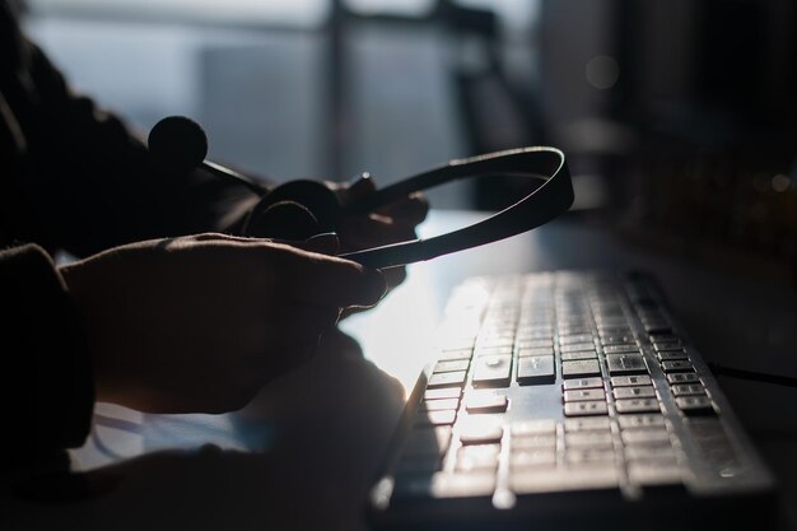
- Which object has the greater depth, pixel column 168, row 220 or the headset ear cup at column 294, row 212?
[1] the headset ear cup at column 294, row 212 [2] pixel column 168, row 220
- [2]
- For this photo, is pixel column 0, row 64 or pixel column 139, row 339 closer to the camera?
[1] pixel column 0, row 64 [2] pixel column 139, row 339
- [2]
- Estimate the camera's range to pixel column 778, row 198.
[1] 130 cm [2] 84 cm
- [2]
